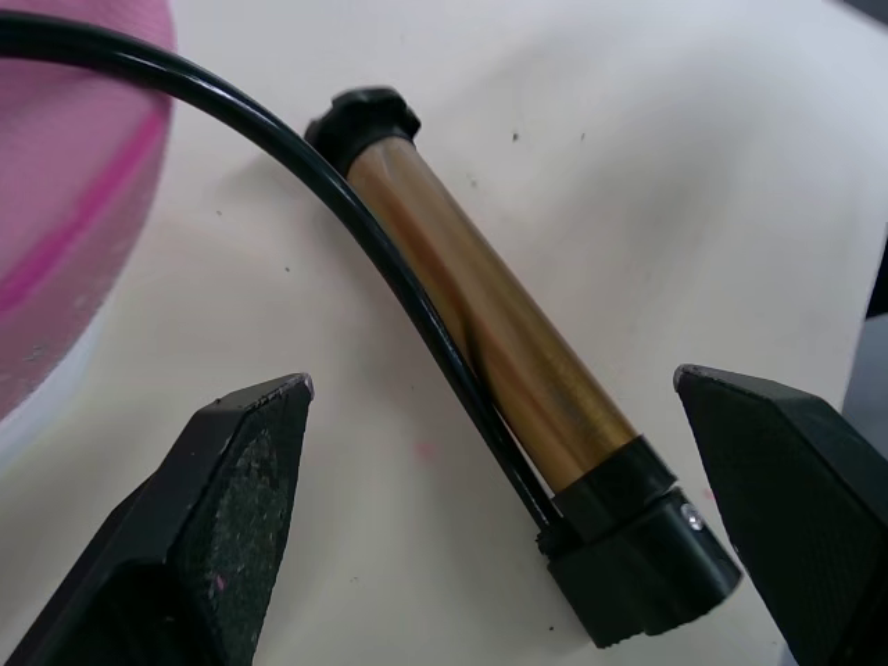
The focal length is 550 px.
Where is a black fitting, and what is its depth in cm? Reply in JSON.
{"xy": [365, 117], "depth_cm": 18.3}
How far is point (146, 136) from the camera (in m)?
0.10
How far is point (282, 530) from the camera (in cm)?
8.2
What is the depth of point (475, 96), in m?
0.26
